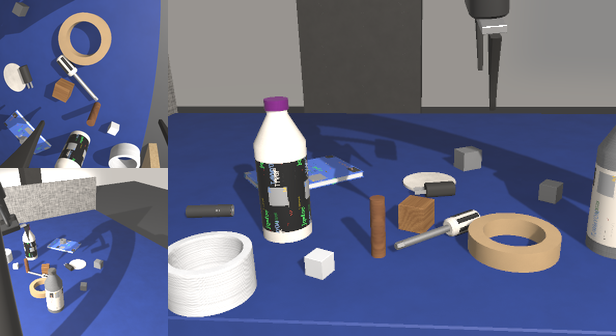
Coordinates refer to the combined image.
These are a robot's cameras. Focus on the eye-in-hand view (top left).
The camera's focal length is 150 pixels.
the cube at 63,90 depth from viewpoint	34.5 cm.
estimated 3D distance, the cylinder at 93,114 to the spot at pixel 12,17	32.8 cm.
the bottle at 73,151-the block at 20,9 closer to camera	The block.
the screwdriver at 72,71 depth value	33.5 cm.
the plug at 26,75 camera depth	38.2 cm.
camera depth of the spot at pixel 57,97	35.8 cm.
